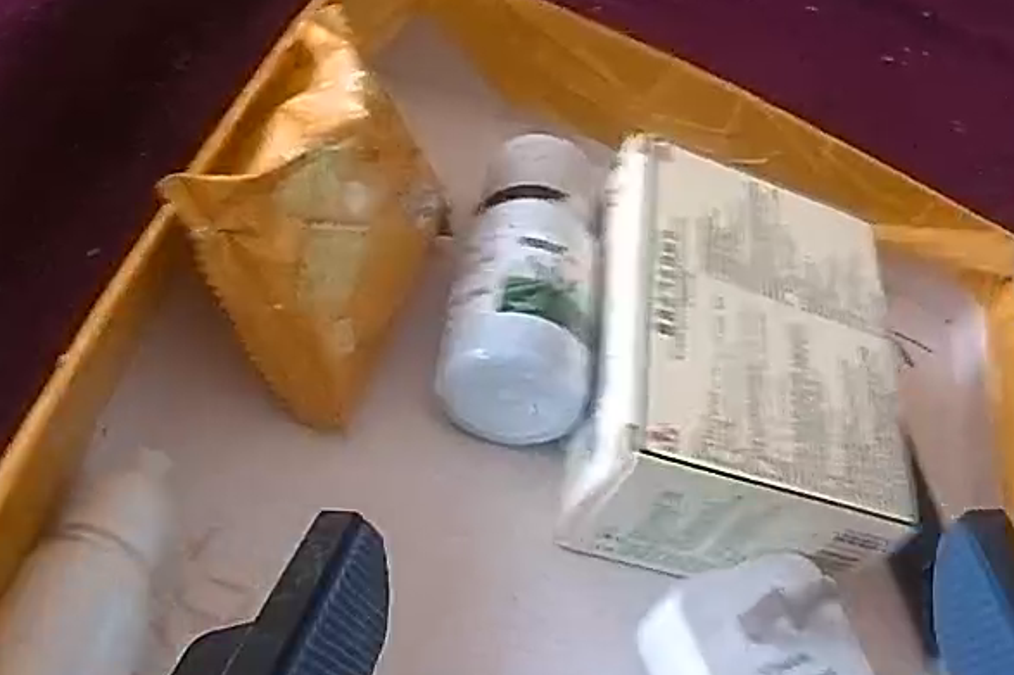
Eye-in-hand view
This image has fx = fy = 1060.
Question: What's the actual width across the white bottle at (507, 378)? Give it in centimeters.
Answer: 3.1cm

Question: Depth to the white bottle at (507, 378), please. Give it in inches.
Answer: 8.7in

